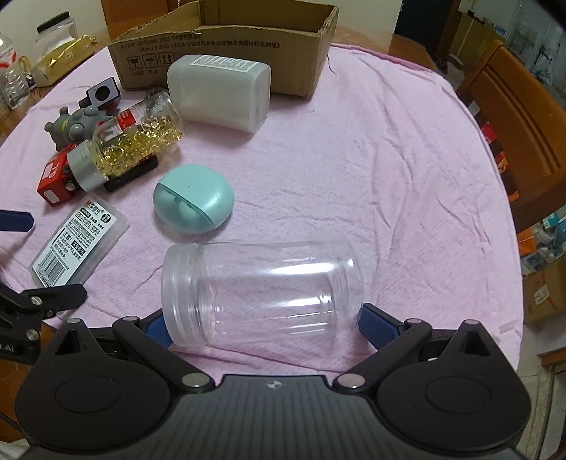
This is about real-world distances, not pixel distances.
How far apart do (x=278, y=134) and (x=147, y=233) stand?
0.14m

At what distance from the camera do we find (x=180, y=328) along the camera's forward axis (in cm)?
10.4

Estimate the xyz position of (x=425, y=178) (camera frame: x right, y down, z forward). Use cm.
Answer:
(13.6, -5.8, 20.6)

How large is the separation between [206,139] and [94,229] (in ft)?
0.41

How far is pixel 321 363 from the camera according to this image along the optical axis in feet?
0.46

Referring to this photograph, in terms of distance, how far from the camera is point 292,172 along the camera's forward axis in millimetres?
205

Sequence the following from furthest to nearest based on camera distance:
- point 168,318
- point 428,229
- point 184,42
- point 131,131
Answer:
point 184,42 > point 428,229 > point 131,131 > point 168,318

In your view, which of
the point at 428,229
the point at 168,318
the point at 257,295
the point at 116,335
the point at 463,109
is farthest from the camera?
the point at 463,109

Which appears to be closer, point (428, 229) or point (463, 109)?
point (428, 229)

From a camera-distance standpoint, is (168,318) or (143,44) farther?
(143,44)

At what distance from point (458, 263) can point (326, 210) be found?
0.378 ft

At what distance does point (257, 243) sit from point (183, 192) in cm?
6.0

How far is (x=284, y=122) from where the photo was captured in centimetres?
23.4

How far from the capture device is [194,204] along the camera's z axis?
0.16m

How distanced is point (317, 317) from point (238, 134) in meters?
0.17

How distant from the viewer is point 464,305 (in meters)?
0.15

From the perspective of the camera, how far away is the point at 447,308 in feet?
0.50

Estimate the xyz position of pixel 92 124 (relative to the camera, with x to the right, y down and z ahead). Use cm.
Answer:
(-18.3, -12.0, 19.9)

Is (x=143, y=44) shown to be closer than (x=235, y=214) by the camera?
No

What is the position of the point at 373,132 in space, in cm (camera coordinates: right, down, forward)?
(9.8, -11.0, 23.2)

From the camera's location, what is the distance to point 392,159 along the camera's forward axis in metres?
0.21

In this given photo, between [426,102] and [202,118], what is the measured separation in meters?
0.29

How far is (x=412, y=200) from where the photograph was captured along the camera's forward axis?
0.19m
